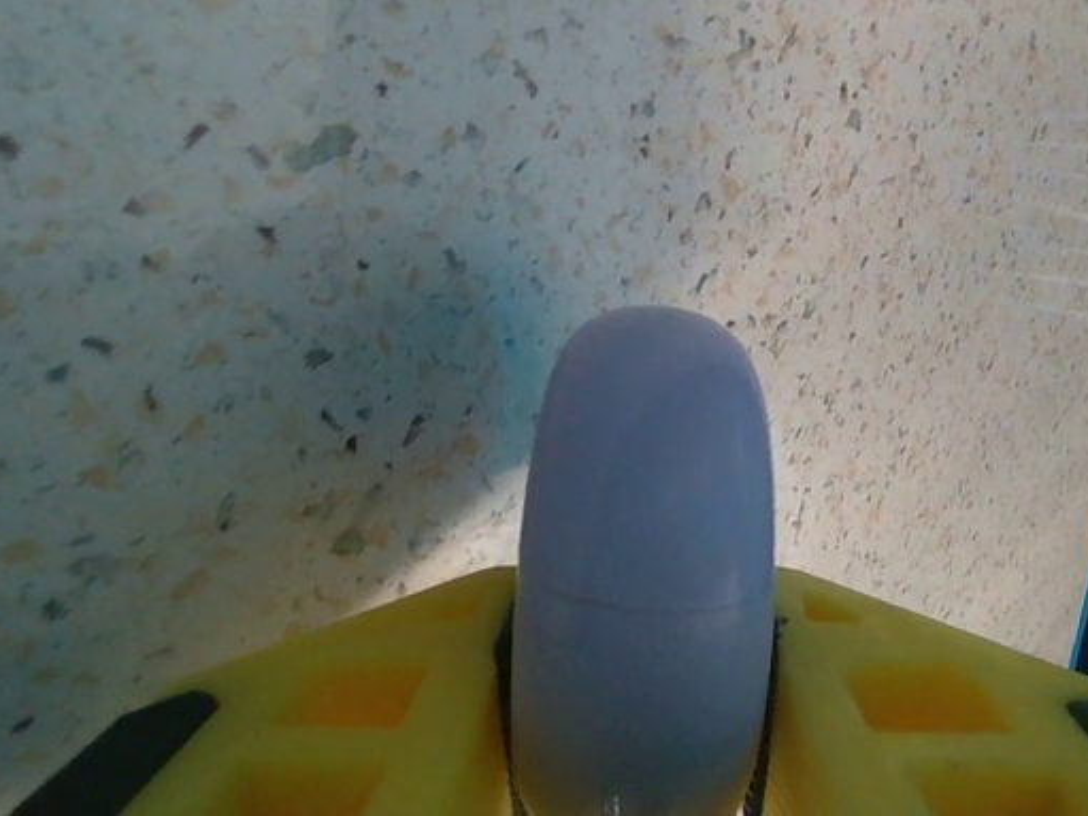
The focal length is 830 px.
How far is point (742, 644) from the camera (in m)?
0.069
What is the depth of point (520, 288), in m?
0.104
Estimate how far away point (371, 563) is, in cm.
9.7
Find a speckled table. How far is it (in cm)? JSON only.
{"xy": [265, 113], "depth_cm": 7.7}
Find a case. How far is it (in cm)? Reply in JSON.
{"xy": [641, 476], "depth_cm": 6.7}
